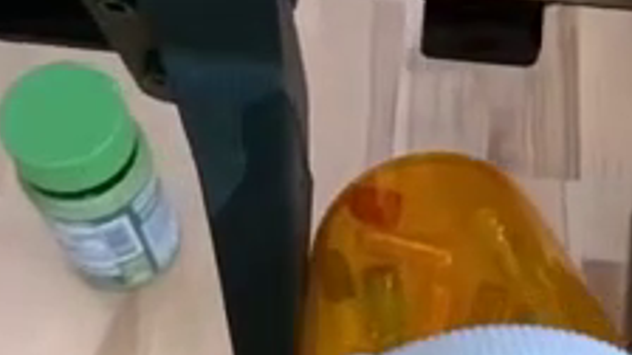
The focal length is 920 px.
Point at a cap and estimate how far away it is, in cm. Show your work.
Position in the image: (66, 125)
Opposite edges: (36, 68), (95, 184)
Apparent span = √((95 - 36)² + (184 - 68)²) = 130 px
True span ≈ 4.7 cm
Depth = focal length · true span / apparent span = 920 · 4.7 / 130 = 33.3 cm
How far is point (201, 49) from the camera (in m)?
0.126
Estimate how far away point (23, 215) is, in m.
0.411
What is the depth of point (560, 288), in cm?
11.4
